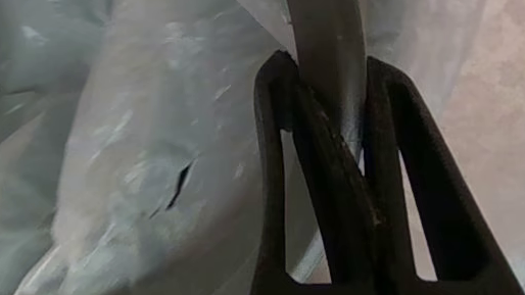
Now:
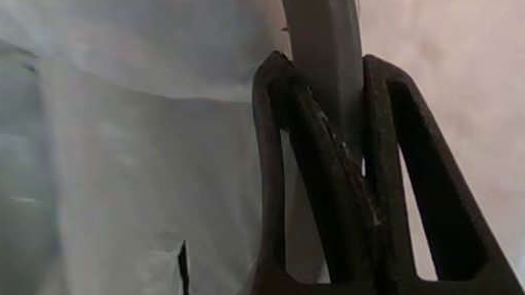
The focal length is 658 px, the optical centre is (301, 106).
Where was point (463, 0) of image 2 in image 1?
out of view
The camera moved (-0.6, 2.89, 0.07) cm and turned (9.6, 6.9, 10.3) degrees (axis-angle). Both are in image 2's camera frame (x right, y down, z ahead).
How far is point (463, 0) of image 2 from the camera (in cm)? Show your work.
Same point in image 1: out of view, so can't triangulate
Estimated depth ≈ 44.5 cm
